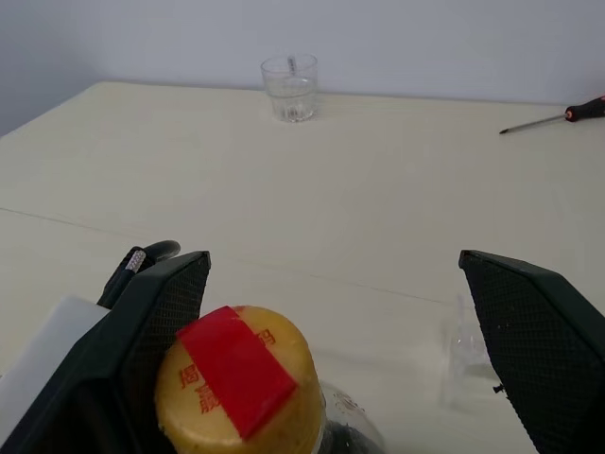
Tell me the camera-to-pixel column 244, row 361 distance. roughly 6.7 centimetres
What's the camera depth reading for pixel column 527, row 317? roughly 7.4 centimetres
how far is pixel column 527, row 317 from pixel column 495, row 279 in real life roughly 1.3 centimetres
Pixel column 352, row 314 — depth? roughly 32.5 centimetres
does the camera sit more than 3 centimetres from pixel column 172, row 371 yes
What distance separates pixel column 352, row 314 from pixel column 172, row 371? roughly 27.5 centimetres
